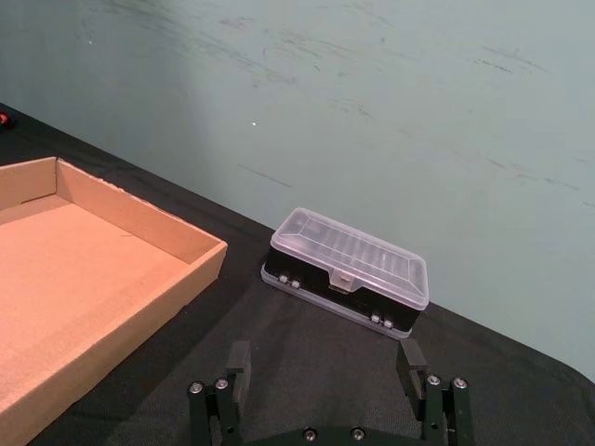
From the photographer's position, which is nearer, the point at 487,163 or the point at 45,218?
the point at 45,218

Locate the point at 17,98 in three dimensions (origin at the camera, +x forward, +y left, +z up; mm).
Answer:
(876, 675, 302)

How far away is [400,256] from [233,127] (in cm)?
45.7

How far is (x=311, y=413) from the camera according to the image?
24.8cm

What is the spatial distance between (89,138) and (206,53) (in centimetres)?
37.5

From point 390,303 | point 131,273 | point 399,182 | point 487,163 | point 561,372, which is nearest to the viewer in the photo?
point 131,273

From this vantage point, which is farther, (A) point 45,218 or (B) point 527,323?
(B) point 527,323

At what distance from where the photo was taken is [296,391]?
10.19 inches

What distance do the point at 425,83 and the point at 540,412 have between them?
463 millimetres

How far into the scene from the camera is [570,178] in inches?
21.58

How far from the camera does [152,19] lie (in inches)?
27.20

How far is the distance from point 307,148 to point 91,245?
43.7cm

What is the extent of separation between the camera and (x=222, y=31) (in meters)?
0.654

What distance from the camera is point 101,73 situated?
77.0 centimetres

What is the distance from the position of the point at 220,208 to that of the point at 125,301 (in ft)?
0.642

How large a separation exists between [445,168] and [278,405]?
0.493m

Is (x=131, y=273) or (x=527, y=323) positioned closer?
(x=131, y=273)

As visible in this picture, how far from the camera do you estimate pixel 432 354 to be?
338 millimetres

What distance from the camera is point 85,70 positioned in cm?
78.0

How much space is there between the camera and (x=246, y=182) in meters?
0.744

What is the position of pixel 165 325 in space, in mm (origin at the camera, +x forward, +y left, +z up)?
(272, 98, -76)

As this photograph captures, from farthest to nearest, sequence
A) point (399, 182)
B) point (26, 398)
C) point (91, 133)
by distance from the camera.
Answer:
1. point (91, 133)
2. point (399, 182)
3. point (26, 398)

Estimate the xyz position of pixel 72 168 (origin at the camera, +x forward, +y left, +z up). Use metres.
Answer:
(0.352, 0.218, 0.054)
